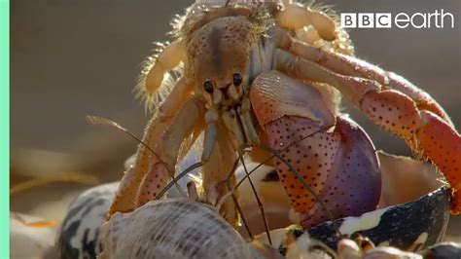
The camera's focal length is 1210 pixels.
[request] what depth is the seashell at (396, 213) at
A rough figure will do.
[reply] 17 cm.
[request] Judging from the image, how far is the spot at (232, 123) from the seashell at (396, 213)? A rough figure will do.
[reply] 3 cm.
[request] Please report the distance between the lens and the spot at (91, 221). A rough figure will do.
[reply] 21 cm.
